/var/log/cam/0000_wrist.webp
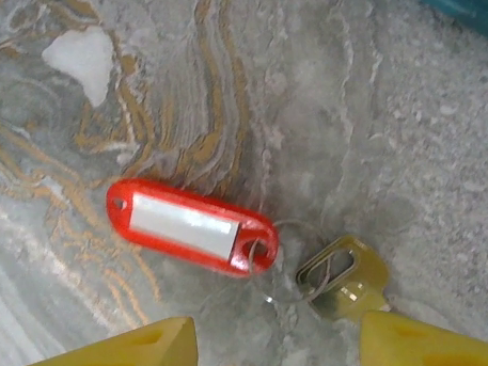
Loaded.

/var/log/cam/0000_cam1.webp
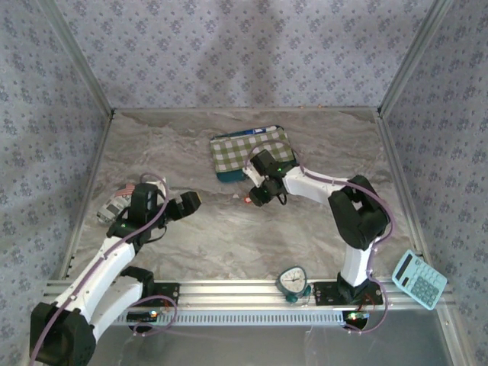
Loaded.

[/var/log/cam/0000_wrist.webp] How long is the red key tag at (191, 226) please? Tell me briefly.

Around 1.9 inches long.

